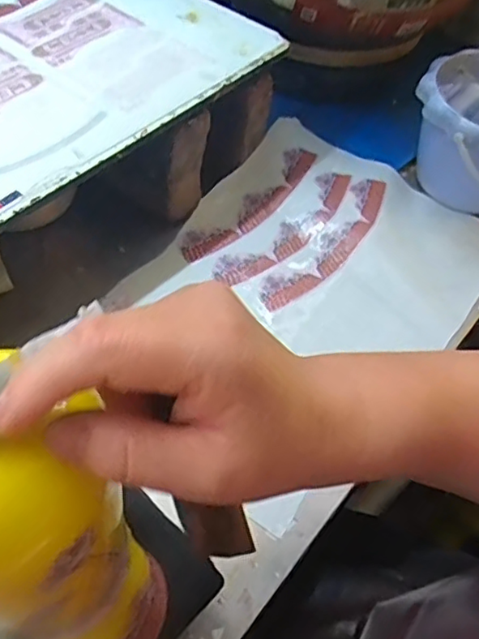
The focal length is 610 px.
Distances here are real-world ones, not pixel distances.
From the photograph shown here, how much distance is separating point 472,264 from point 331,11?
28.3cm

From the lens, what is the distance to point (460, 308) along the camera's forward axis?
0.569 m

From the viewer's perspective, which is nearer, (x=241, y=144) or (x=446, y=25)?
(x=241, y=144)

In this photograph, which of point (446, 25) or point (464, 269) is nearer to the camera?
point (464, 269)

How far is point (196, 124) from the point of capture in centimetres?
51.3

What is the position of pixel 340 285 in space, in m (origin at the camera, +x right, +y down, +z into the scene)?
(0.092, -0.032, 0.557)

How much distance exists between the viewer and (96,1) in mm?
583

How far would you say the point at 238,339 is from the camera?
19.7 cm

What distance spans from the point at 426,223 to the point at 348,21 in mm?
218

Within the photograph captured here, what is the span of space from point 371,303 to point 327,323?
4.8cm

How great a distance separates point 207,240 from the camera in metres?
0.590

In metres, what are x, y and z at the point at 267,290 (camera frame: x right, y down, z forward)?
(0.026, -0.027, 0.563)

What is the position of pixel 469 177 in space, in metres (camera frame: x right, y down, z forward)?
(0.222, -0.137, 0.588)

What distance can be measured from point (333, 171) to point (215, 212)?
146 mm

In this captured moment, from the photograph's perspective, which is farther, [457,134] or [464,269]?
[464,269]

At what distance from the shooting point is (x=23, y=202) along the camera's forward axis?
1.371 feet

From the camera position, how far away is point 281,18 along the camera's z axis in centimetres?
60.8

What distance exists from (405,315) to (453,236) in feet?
0.418

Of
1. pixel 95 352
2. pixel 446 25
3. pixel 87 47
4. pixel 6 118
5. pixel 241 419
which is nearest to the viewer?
pixel 95 352

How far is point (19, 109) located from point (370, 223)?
0.345 m

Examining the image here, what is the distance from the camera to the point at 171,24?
569 mm

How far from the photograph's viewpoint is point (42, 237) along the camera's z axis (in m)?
0.553

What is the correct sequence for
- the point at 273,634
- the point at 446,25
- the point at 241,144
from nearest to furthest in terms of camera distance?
the point at 273,634 → the point at 241,144 → the point at 446,25
